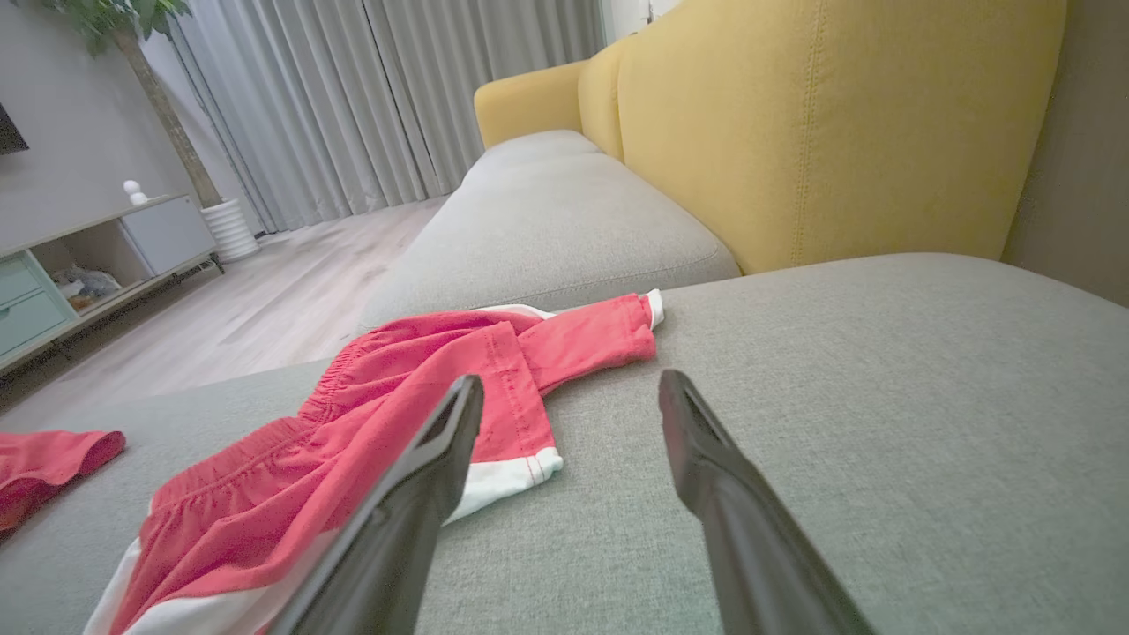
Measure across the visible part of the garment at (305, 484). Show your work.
Real size: about 36.4 cm
Endpoints: (107, 587), (660, 301)
Size in the image = sqrt((660 - 107)^2 + (587 - 301)^2) = 623 px
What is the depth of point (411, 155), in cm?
339.1
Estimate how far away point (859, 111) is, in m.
0.441
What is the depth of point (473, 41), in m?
3.049
